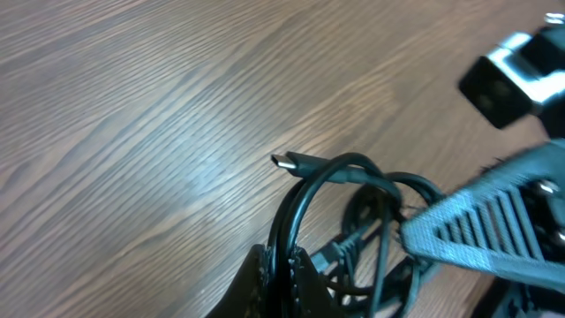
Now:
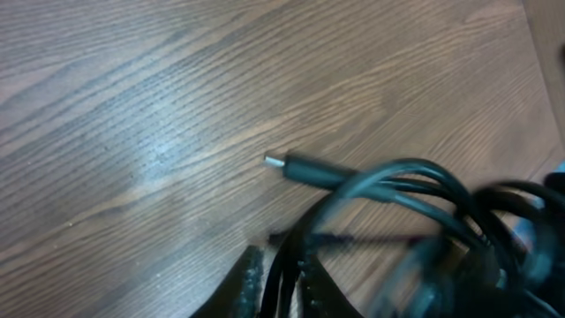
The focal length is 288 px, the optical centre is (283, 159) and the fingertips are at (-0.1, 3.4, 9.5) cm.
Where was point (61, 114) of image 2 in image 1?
[103, 161]
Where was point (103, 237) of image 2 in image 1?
[150, 262]
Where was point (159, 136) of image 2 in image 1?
[185, 166]
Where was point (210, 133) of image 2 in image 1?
[230, 156]
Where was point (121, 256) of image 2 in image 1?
[168, 277]
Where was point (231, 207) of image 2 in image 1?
[260, 220]
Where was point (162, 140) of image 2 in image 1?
[188, 169]
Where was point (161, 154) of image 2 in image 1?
[190, 182]
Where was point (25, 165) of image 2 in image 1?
[81, 209]
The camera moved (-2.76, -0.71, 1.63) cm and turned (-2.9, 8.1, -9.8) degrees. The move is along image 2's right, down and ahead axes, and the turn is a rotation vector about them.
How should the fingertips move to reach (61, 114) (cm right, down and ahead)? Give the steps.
Match in image 1: (103, 161)
Lens distortion: small
Without the rotation = (103, 161) rotated by (2.9, -8.1, 9.8) degrees = (44, 108)
Shift in x = 44 - 61 = -17 px
Pixels from centre = 44 - 283 = -239 px
Depth = (focal length * move right - pixels from centre * move ahead) / shift = (288 * (-2.76) - (-239) * 1.63) / (-17) = (-794.88 - (-389.57)) / (-17) = -405.31 / (-17) = 23.8 cm
Right of the camera: about -18.6 cm
Down from the camera: about -3.8 cm
From the fingertips = (right, down, depth) - fingertips = (-18.6, -3.8, 23.8) - (-0.1, 3.4, 9.5) = (-18.5, -7.2, 14.3) cm
Would the fingertips close on that exact spot? no
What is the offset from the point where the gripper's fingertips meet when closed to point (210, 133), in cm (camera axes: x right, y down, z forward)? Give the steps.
Match in image 1: (230, 156)
Lens distortion: small
Without the rotation = (230, 156) rotated by (2.9, -8.1, 9.8) degrees = (189, 128)
Shift in x = 189 - 210 = -21 px
Pixels from centre = 189 - 283 = -94 px
Depth = (focal length * move right - pixels from centre * move ahead) / shift = (288 * (-2.76) - (-94) * 1.63) / (-21) = (-794.88 - (-153.22)) / (-21) = -641.66 / (-21) = 30.6 cm
Right of the camera = (x - centre x) * depth / focal length = (210 - 283) * 30.6 / 288 = -7.8 cm
Down from the camera = (y - centre y) * depth / focal length = (133 - 159) * 30.6 / 288 = -2.8 cm
From the fingertips = (right, down, depth) - fingertips = (-7.8, -2.8, 30.6) - (-0.1, 3.4, 9.5) = (-7.7, -6.2, 21.1) cm
Would the fingertips close on that exact spot? no
